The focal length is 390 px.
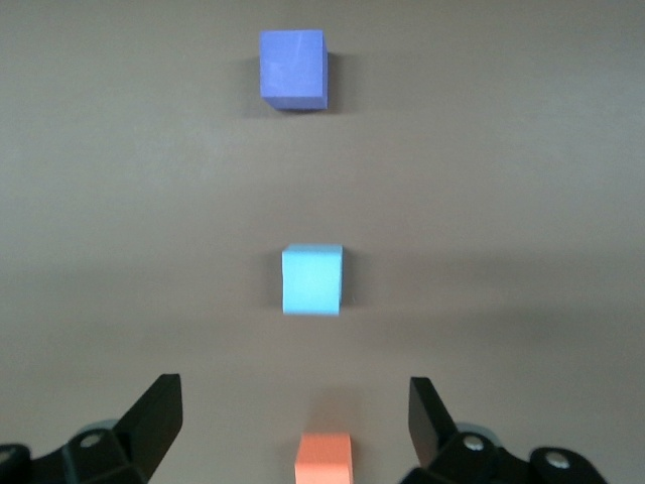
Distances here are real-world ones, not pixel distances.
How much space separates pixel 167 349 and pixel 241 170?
241 millimetres

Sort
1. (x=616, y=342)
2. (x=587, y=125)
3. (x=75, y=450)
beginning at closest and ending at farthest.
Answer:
(x=75, y=450), (x=587, y=125), (x=616, y=342)

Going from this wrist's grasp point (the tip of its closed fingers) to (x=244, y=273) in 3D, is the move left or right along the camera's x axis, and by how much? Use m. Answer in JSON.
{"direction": "left", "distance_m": 0.085}

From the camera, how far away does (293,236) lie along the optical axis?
0.454m

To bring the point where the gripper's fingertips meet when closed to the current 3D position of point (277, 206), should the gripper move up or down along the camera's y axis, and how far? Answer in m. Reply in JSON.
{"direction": "up", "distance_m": 0.103}

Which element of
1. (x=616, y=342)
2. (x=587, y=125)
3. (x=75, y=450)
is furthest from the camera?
(x=616, y=342)

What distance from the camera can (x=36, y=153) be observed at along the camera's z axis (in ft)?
1.513

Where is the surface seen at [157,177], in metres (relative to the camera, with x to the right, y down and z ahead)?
(-0.196, -0.077, 0.455)

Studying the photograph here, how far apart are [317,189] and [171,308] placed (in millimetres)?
231

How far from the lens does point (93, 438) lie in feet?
0.353

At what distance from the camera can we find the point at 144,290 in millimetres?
477

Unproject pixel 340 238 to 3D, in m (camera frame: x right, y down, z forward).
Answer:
(0.017, -0.006, 0.450)

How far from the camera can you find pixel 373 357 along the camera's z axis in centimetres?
46.8

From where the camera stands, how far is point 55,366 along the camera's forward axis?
500 millimetres

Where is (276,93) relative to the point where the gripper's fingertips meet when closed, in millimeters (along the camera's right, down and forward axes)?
(-36, -204, 209)

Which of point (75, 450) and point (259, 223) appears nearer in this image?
point (75, 450)

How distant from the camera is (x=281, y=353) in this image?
0.476 m

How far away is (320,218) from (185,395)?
0.935 feet

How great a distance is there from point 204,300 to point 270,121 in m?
0.227

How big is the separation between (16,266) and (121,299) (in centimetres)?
14.0

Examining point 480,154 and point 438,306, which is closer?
point 480,154

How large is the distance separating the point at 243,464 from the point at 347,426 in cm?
14.7

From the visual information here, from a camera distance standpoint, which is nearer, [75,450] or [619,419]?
[75,450]

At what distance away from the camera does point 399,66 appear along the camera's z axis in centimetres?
41.9

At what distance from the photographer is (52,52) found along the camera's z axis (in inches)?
17.44

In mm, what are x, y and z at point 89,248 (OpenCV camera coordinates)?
(-289, 6, 474)

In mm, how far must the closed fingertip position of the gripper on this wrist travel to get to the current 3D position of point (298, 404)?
351
